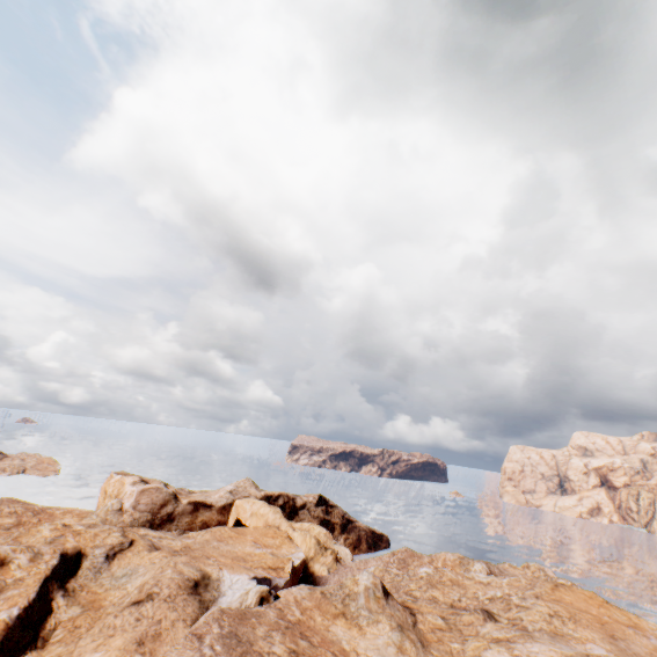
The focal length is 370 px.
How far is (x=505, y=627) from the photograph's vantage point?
24.3m

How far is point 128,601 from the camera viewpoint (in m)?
23.7

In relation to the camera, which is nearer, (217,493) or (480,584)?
(480,584)

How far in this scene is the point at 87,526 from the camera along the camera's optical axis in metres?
33.9

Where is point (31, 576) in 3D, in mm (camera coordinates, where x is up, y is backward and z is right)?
(-16386, -24449, -19101)

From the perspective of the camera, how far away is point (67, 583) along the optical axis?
85.3 ft

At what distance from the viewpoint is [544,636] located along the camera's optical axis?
78.7 ft

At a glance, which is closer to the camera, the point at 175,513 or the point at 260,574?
the point at 260,574

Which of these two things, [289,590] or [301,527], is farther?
[301,527]

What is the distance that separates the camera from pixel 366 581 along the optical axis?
25.5m

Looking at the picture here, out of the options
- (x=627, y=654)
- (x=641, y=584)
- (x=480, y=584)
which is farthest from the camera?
(x=641, y=584)

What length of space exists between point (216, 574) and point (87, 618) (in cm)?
759

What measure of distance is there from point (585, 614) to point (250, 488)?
52.5 m

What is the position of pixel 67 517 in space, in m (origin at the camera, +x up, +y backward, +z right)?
(-25.70, -49.95, -34.33)

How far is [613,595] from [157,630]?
8350 cm

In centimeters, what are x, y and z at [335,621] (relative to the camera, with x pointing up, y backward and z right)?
(-1872, -2300, 49)

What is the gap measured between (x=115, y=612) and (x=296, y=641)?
11748 millimetres

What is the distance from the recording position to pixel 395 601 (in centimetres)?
2531

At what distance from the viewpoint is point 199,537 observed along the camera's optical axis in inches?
1690

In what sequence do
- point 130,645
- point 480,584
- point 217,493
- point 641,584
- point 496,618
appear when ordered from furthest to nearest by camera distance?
point 641,584 → point 217,493 → point 480,584 → point 496,618 → point 130,645

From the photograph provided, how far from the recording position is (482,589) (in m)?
32.6

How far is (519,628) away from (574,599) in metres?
7.26

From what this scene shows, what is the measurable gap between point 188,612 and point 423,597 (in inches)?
804
